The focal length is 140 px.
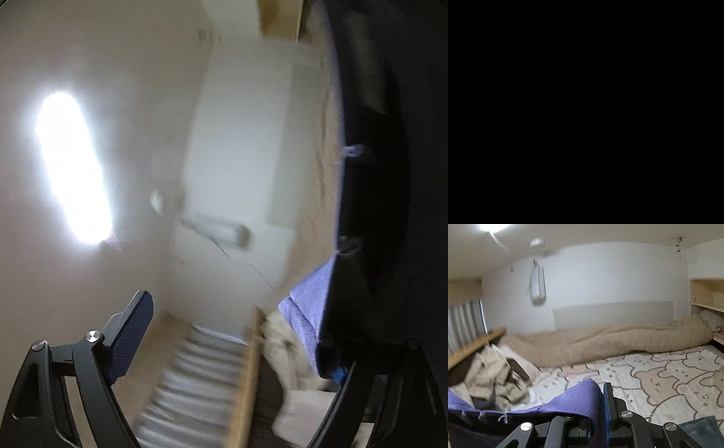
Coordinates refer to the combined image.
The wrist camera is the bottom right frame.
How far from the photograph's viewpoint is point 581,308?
1257 mm

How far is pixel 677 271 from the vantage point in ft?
3.51

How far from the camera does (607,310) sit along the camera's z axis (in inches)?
48.97

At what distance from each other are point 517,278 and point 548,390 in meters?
1.07

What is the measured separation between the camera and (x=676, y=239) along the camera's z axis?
83.7 centimetres

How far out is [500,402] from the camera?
0.61m

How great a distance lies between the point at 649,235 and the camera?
88.0 centimetres

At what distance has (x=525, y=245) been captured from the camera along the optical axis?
2.845 ft

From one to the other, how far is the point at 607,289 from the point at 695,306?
3.052ft

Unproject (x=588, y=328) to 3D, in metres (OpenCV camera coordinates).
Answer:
(0.026, -0.064, 1.238)

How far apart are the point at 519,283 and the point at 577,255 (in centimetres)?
60.2

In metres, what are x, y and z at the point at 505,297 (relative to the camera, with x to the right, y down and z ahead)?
(-0.831, -0.412, 1.260)

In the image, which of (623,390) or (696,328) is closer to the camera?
(623,390)

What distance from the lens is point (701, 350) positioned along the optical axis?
89.0cm

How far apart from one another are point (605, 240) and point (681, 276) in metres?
0.80

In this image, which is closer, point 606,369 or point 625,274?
point 606,369

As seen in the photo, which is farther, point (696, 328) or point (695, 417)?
point (696, 328)

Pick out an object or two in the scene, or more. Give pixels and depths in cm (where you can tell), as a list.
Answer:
- folded teal garment [705, 436]: 27.6 cm
- purple garment [573, 399]
- tan duvet [610, 339]: 103.9 cm
- bed sheet [668, 376]: 75.7 cm
